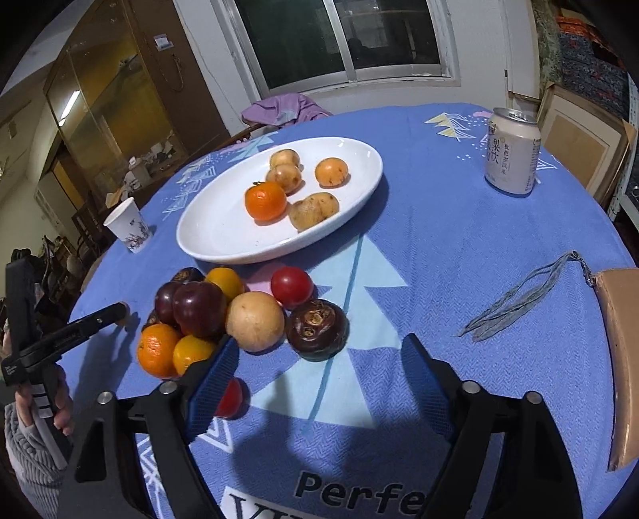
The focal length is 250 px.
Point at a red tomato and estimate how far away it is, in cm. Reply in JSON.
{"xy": [291, 285], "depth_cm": 17.5}
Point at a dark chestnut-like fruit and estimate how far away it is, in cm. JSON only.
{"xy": [318, 325], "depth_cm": 15.1}
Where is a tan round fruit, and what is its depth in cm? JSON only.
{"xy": [256, 317], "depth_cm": 15.9}
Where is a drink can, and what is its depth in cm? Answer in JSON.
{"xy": [513, 145], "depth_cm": 16.3}
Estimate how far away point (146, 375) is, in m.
0.180
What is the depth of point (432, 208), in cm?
22.2
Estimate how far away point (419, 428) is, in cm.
10.9
